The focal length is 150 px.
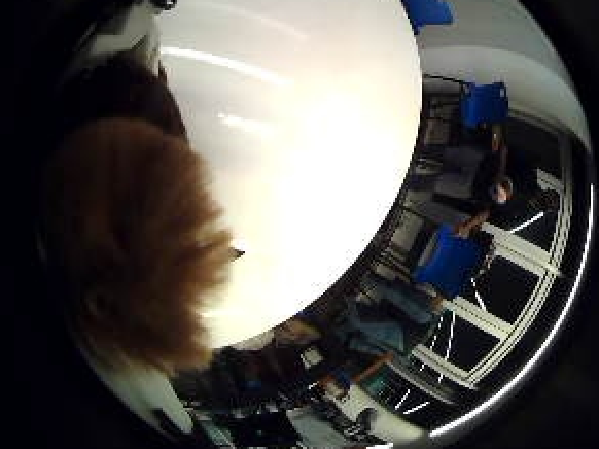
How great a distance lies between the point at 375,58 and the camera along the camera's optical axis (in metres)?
0.136

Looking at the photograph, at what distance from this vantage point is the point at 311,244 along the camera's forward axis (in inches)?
9.49

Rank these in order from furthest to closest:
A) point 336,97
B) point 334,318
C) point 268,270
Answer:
point 334,318
point 268,270
point 336,97

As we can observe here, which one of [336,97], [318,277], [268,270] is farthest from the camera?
[318,277]

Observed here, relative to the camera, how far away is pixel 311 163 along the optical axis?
18.0cm

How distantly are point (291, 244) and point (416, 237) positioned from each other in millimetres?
2484

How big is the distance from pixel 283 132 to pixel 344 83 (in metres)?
0.114

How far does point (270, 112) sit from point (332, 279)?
31.0cm

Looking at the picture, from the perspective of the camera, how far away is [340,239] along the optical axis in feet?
0.893

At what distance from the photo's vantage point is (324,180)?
7.86 inches

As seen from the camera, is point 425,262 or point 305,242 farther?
point 425,262

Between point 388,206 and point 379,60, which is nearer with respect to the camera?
point 379,60

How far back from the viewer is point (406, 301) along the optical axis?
0.965 m

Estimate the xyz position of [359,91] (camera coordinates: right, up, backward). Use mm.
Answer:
(82, 184, -157)

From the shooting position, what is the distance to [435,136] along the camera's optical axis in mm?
1639

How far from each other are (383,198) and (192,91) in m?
0.346

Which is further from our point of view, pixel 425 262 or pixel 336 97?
pixel 425 262

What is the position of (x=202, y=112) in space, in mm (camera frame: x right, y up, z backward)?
(-92, 96, -104)

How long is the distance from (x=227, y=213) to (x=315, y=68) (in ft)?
0.640

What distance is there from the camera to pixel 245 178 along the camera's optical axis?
6.04 inches

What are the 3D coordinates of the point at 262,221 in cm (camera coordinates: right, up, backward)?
(-4.4, 0.3, -18.5)

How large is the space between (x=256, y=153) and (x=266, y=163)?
1.6cm

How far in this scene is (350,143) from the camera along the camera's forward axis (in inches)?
7.56
